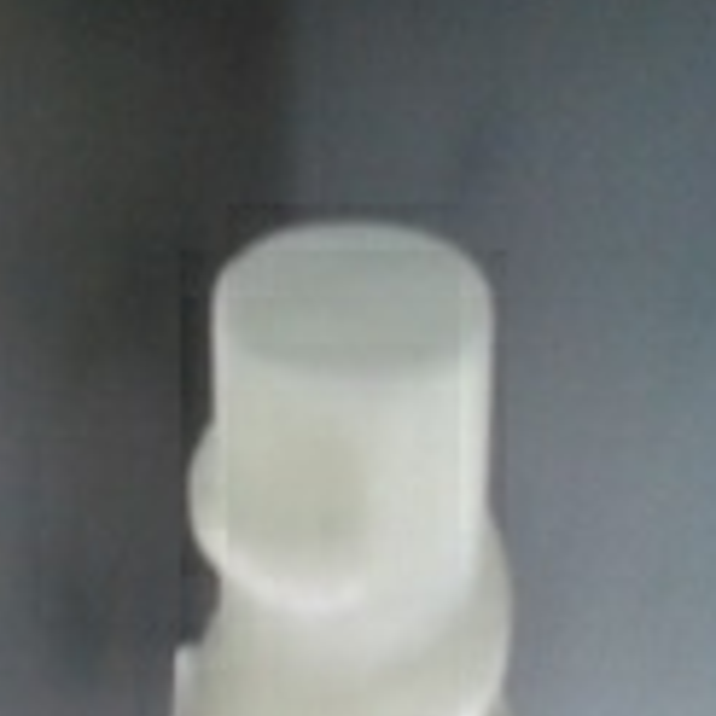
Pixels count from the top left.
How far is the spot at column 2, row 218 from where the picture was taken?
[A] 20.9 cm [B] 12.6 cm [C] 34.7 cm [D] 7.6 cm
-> B
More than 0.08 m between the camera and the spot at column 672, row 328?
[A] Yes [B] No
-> A
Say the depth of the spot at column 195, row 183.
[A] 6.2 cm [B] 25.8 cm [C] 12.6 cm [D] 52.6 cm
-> C
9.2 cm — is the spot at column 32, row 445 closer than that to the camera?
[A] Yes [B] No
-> B
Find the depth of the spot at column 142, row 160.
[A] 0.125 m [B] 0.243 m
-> A
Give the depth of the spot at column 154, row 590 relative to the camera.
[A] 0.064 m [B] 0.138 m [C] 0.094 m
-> B
